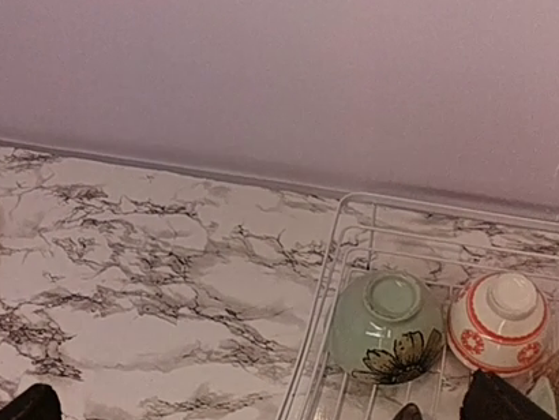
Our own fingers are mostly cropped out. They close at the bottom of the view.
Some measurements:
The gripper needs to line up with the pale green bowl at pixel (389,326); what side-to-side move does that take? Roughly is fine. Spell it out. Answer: Right eleven centimetres
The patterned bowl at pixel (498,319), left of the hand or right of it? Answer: Right
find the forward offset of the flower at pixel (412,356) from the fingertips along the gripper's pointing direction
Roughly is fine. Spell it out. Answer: Twenty centimetres
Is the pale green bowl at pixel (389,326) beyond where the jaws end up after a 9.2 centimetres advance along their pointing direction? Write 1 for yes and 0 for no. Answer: 1
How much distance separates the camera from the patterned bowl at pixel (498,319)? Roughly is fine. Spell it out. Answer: Thirty-seven centimetres
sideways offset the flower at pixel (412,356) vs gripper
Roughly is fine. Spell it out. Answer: Right fourteen centimetres
